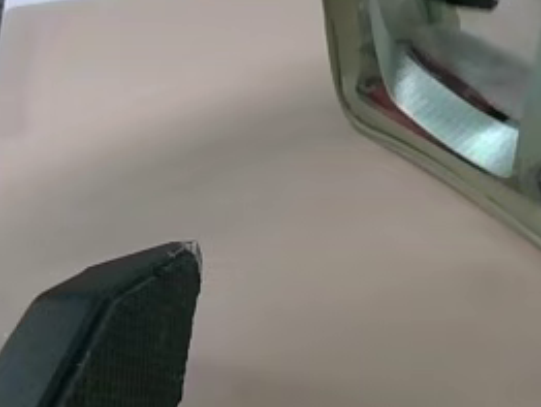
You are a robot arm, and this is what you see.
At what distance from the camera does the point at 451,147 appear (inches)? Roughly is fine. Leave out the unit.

15

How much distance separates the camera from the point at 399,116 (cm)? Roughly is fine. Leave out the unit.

43

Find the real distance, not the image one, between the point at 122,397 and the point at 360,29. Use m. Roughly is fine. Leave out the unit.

0.36

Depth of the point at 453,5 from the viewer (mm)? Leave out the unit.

343

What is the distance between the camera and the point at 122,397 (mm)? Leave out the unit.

79

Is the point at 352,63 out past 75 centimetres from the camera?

No

